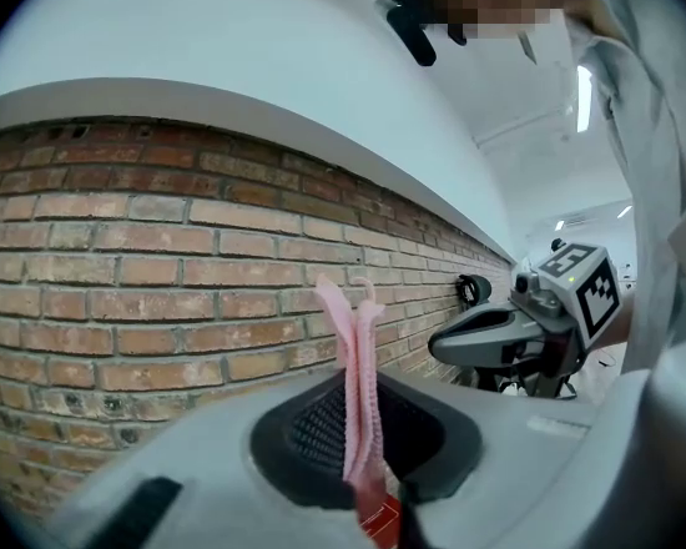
Checking the spot at pixel x=327, y=340 against the spot at pixel x=435, y=161, the farther from the camera turns out to be the spot at pixel x=435, y=161.
In camera coordinates, the spot at pixel x=198, y=397 has a depth of 26 centimetres.
Between the spot at pixel x=518, y=235 and the spot at pixel x=312, y=165, the greater distance from the camera belongs to the spot at pixel x=518, y=235.
Judging by eye, the spot at pixel x=293, y=227 is 42 centimetres from the camera.
The depth of the spot at pixel x=357, y=170 is 49 centimetres.
The vector from the spot at pixel x=357, y=170 to the spot at pixel x=327, y=340 has a length of 46 centimetres.
